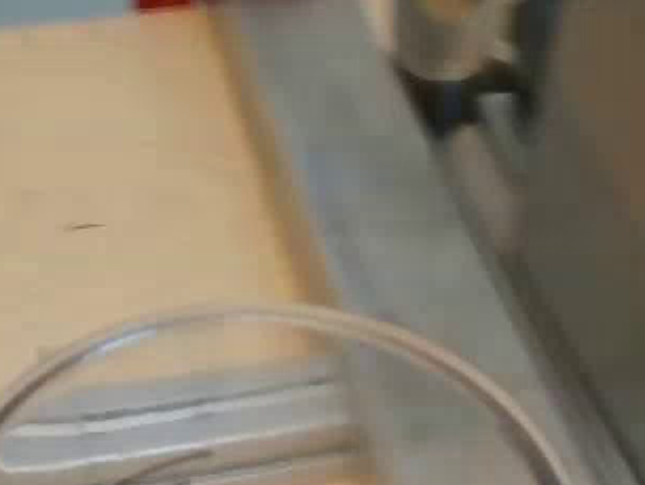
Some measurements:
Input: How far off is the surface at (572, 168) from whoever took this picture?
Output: The camera is 0.363m from the surface at (572, 168).
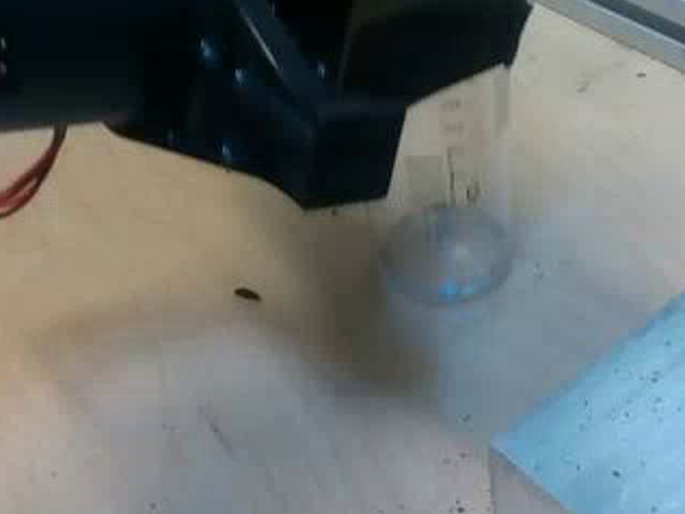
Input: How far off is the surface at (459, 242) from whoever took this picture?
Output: The camera is 0.367m from the surface at (459, 242).
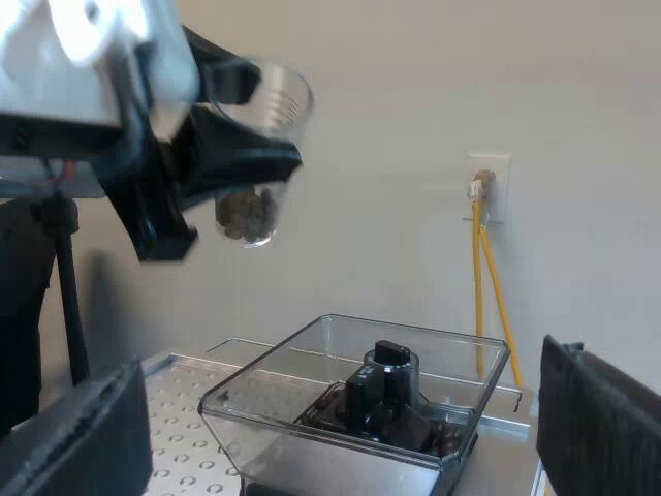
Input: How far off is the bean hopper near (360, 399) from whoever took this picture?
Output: The camera is 0.388m from the bean hopper near (360, 399).
